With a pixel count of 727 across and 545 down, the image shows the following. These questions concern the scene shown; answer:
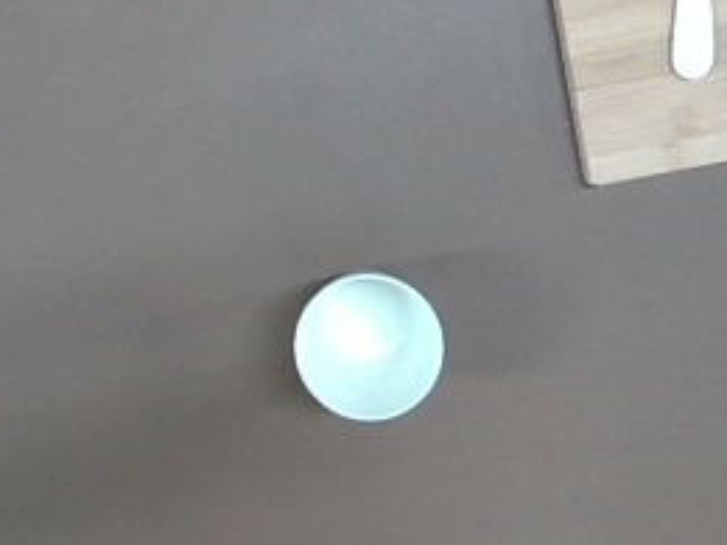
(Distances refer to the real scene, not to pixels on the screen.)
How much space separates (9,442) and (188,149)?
20.8 centimetres

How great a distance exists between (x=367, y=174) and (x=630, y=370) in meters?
0.193

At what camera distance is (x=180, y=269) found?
630mm

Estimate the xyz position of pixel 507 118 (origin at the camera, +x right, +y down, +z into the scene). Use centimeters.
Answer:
(8.2, -8.8, 62.1)

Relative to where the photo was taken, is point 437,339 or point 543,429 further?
point 543,429

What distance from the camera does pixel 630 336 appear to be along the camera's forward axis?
64.2 cm

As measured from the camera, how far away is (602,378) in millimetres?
646

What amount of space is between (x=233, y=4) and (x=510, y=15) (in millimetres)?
157

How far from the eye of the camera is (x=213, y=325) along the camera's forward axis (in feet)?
2.086

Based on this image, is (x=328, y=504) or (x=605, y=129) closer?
(x=605, y=129)

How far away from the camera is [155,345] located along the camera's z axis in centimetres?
63.7

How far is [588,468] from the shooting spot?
0.654 m

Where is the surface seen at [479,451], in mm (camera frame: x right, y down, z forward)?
(69, 106, 651)

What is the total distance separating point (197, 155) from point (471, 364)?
202 millimetres

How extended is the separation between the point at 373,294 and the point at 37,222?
0.655ft

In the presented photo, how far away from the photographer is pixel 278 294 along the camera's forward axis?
63.4 cm

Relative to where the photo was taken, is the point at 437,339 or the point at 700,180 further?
the point at 700,180

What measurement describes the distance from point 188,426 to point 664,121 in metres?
0.326

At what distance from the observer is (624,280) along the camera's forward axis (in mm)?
637

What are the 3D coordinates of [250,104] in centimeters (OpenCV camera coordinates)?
(-6.5, -9.6, 61.6)

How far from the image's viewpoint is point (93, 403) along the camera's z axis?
0.642 metres
